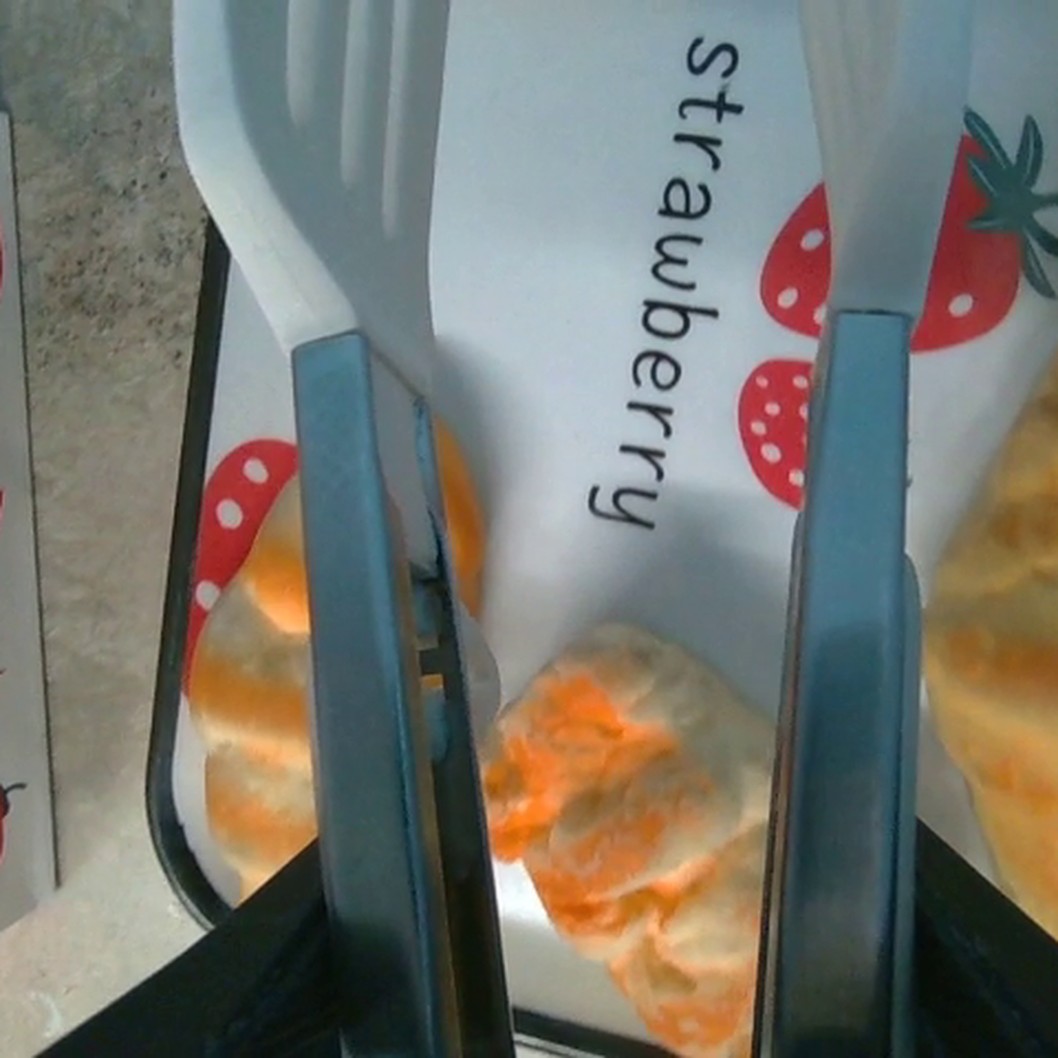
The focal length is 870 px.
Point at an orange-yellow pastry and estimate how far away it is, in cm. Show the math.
Position in the image: (627, 770)
Endpoints: (611, 975), (638, 630)
Size in the image = √((638 - 611)² + (975 - 630)²) = 346 px
Physical size ≈ 7.1 cm
Distance = focal length · physical size / size in the image = 870 · 7.1 / 346 = 17.9 cm
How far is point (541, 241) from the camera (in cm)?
19.5
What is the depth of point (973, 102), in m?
0.179
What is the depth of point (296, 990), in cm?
6.2
